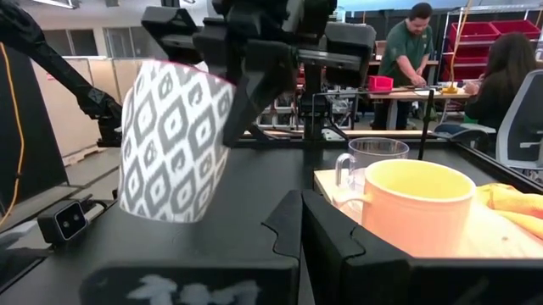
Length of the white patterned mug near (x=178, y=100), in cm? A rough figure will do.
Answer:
11
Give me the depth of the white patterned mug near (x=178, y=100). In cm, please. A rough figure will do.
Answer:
18
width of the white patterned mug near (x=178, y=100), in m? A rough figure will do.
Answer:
0.07
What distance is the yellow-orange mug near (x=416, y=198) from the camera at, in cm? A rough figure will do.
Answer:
20
